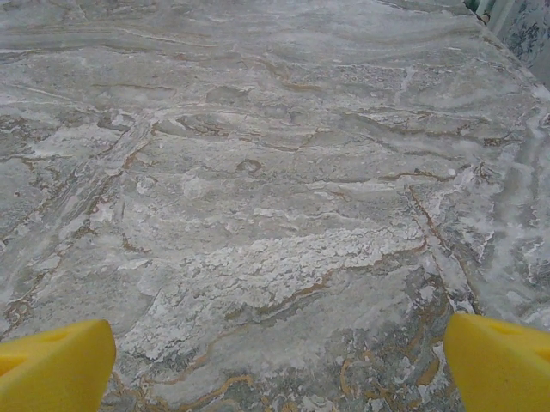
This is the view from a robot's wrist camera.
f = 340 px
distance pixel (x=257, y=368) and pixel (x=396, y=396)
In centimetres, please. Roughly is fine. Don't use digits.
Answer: six centimetres
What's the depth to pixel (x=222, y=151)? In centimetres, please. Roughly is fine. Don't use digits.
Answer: twenty-two centimetres
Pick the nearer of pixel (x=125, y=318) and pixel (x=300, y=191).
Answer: pixel (x=125, y=318)
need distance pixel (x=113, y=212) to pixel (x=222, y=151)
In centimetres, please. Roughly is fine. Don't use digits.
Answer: seven centimetres
